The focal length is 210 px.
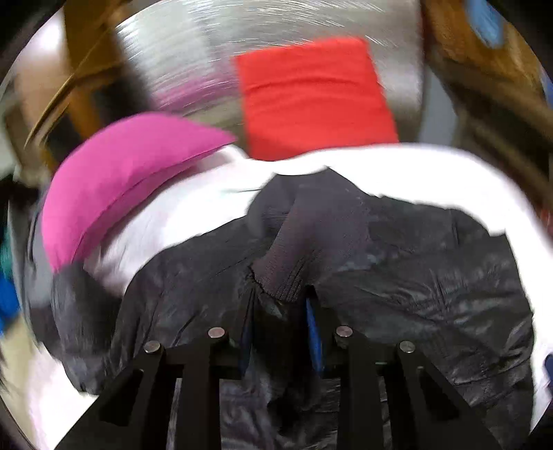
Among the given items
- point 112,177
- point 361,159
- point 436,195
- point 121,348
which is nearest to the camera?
point 121,348

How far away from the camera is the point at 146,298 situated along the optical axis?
0.224 metres

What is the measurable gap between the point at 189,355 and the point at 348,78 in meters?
0.621

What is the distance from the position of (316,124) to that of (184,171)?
1.040ft

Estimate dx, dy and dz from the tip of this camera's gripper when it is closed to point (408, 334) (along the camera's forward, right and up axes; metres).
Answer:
(0.016, 0.116, -0.052)

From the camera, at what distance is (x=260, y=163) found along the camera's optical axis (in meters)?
0.409

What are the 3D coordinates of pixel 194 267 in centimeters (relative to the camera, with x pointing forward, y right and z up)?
(25.2, -10.4, -3.9)

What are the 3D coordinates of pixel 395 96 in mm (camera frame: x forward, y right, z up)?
(531, 412, 484)

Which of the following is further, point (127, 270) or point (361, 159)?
point (361, 159)

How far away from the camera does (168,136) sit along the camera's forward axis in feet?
0.863

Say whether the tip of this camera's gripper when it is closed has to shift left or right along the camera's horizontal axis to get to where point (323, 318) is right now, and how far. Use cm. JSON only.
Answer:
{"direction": "right", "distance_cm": 2.1}

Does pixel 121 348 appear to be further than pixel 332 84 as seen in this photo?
No

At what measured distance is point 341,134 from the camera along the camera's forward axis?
44.3 centimetres

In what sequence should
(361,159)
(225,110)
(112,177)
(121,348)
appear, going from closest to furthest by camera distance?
(121,348) → (112,177) → (361,159) → (225,110)

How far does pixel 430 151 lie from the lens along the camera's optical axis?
36.9 centimetres

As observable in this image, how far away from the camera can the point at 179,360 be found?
0.064 meters

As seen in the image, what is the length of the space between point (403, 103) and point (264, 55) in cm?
49.6

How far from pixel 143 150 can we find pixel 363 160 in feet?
1.236

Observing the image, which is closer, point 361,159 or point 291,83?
point 361,159

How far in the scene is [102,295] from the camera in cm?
20.4

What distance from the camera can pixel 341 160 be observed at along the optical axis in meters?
0.371

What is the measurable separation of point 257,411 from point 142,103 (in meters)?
0.900

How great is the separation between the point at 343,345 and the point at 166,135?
1.092 ft

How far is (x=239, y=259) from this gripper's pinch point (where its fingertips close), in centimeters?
12.4

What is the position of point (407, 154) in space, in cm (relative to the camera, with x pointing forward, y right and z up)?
(36.6, 27.9, 17.4)

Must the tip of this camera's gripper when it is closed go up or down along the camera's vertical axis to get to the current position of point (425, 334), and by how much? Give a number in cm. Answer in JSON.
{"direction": "down", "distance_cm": 5.4}

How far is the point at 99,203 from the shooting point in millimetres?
225
